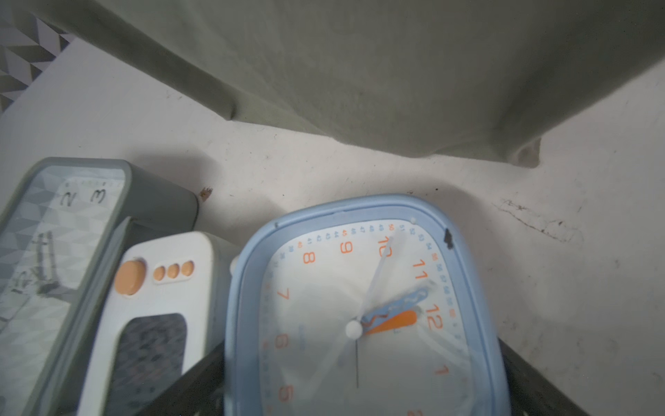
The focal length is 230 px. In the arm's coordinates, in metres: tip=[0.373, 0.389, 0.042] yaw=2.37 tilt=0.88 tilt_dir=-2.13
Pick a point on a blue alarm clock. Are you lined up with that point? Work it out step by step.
Blue alarm clock: at (359, 305)
Going straight down, the gripper lands at: (342, 346)
Gap right in the image ≈ 0.010 m
Gap up in the image ≈ 0.014 m
Image right, in the arm's axes = (cos(yaw), sin(yaw)) = (cos(2.37), sin(2.37)) = (-0.717, 0.697)
Image up, in the arm's axes = (-sin(yaw), cos(yaw)) = (-0.697, -0.717)
Move = gap right * image right + gap up * image up = 0.010 * (-0.717, 0.697) + 0.014 * (-0.697, -0.717) = (-0.017, -0.003) m
Goal = tip + move = (0.373, 0.389) + (-0.017, -0.003) = (0.356, 0.386) m
Distance to move = sqrt((-0.017)^2 + (-0.003)^2) = 0.017 m
Lined up (within 0.02 m)? 0.017 < 0.02, so yes
